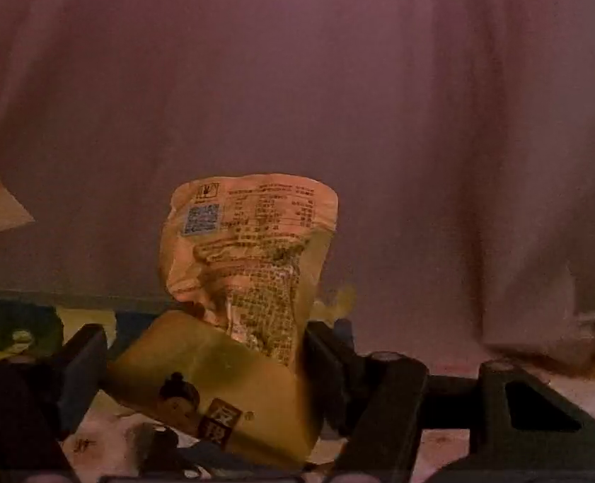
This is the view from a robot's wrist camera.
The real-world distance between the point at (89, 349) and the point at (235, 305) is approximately 3.8 centimetres.
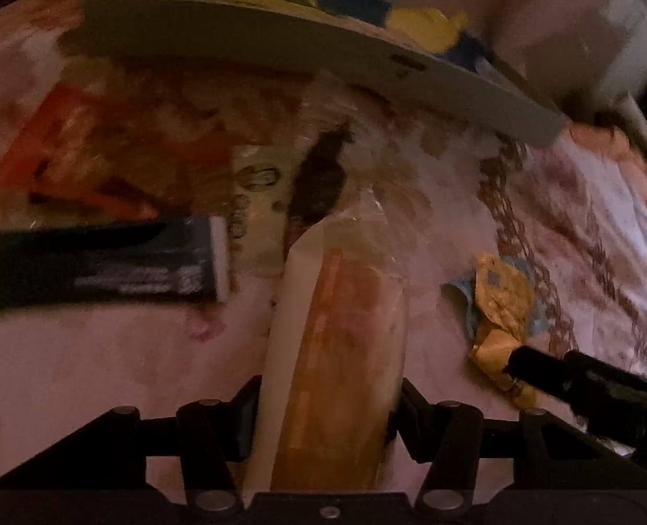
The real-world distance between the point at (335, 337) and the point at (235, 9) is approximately 15.4 centimetres.
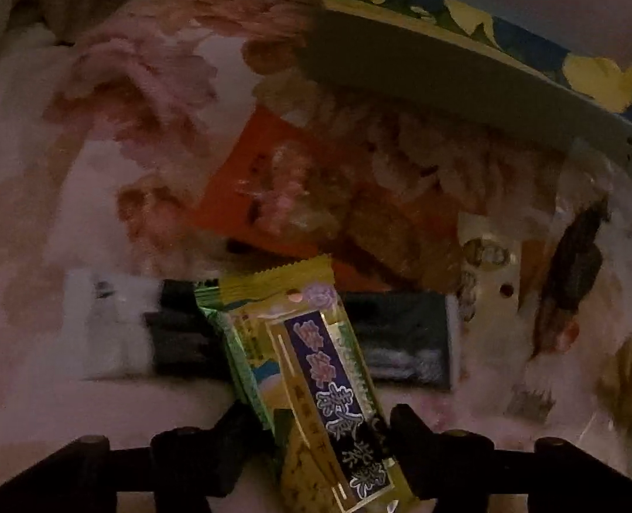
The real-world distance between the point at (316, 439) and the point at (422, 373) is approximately 6.3 centimetres.
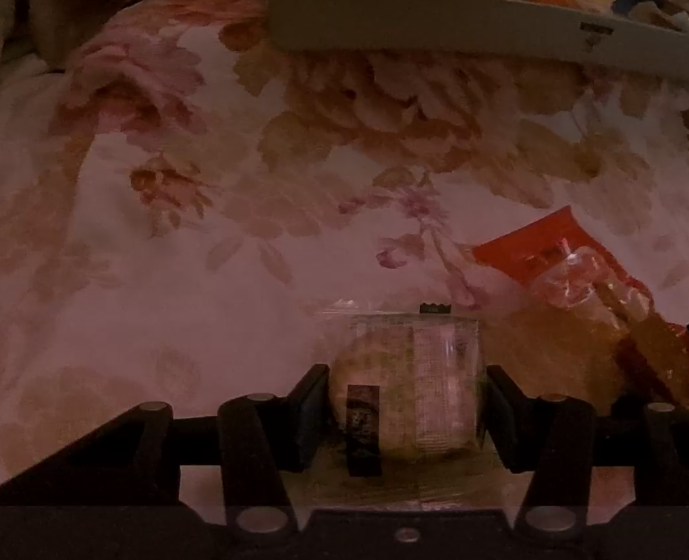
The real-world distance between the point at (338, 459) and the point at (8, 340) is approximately 14.3 centimetres.
